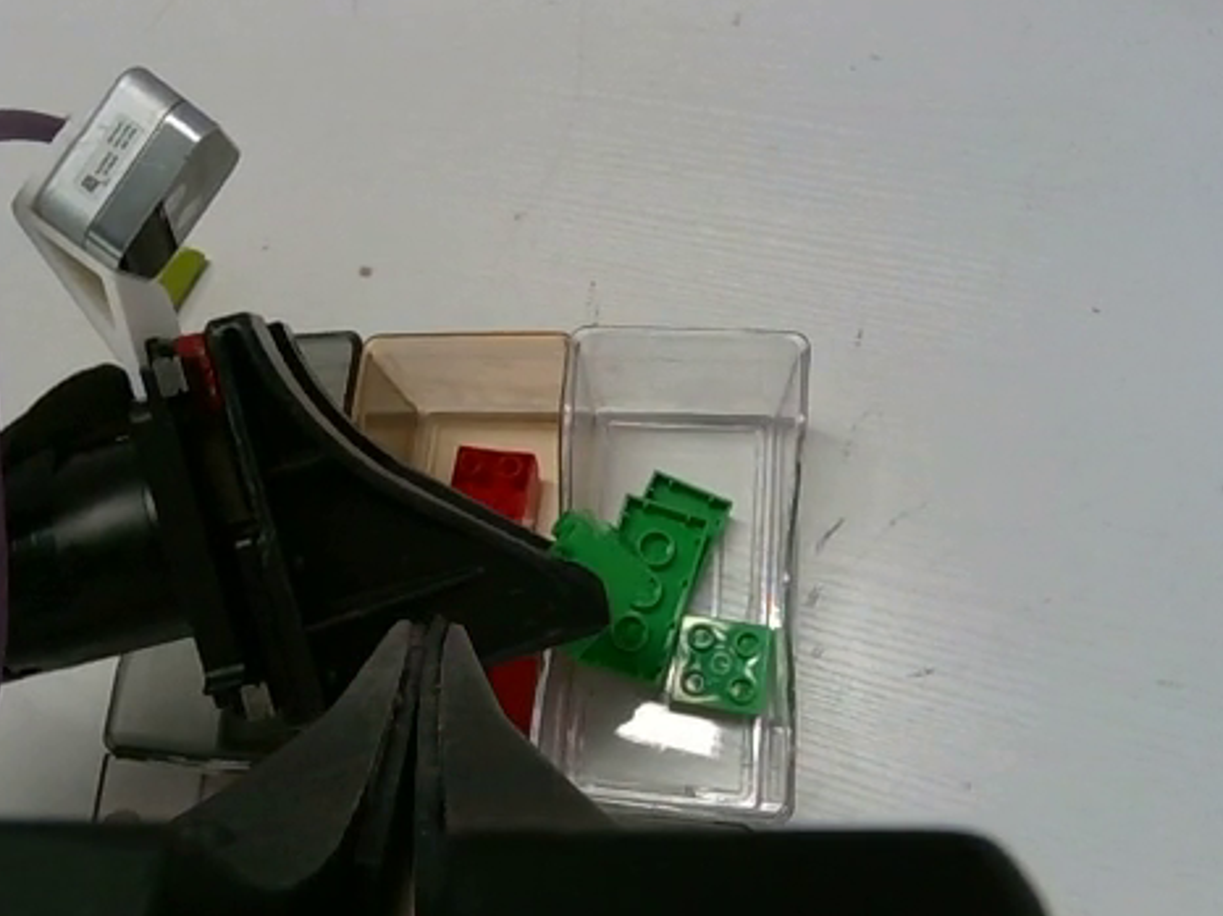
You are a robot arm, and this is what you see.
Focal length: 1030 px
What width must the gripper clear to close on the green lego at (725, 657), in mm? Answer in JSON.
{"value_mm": 33}
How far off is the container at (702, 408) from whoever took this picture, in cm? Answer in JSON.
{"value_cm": 40.2}
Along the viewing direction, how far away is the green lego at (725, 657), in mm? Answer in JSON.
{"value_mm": 355}
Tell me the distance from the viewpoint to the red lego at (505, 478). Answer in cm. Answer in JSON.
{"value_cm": 39.7}
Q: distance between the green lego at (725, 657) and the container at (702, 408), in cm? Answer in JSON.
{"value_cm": 10.3}
